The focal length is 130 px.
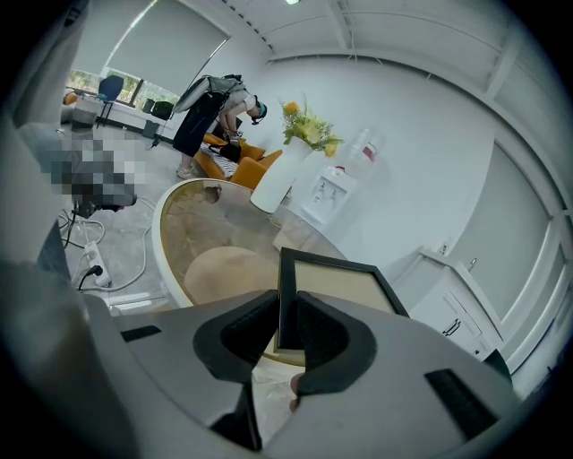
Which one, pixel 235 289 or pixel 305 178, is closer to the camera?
pixel 235 289

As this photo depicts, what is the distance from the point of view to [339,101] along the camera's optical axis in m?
1.255

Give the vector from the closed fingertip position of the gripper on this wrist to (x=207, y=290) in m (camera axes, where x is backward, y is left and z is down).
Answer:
(-0.240, 0.230, 0.140)

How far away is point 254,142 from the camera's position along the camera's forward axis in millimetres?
1954

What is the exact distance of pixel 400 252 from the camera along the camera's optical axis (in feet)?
3.093

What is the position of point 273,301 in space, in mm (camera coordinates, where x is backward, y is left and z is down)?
(-93, 10, 57)

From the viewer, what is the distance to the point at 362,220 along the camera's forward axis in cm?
113.1

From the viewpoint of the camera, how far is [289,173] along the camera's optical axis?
38.9 centimetres

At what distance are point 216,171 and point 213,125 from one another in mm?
1734

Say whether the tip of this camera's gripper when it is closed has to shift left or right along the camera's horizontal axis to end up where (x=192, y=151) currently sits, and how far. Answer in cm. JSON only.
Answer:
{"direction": "left", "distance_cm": 101.5}

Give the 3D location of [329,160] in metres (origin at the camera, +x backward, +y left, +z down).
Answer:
(-1.312, -0.443, -0.675)

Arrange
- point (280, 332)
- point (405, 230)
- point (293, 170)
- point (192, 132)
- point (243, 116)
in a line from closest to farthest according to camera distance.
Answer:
point (280, 332)
point (293, 170)
point (405, 230)
point (192, 132)
point (243, 116)

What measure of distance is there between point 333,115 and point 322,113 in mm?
151

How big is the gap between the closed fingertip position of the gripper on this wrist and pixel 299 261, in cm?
3.8

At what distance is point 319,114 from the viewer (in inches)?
54.83

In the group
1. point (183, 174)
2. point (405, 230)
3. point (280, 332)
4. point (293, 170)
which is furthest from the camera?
point (183, 174)

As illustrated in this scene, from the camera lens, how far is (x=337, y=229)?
1.244 m

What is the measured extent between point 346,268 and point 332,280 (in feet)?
0.089

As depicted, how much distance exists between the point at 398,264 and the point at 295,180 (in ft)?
4.354

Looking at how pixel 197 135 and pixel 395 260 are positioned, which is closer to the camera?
pixel 395 260

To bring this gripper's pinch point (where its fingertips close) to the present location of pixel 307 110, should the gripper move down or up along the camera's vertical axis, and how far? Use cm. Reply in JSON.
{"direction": "up", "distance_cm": 37.9}

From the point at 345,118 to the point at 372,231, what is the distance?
1.255 meters

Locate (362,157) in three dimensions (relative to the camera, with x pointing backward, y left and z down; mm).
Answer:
(-915, -577, -521)

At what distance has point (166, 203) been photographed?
0.576ft

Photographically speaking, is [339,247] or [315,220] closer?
[315,220]

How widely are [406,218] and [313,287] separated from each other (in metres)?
1.277

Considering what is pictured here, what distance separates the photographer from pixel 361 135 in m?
0.928
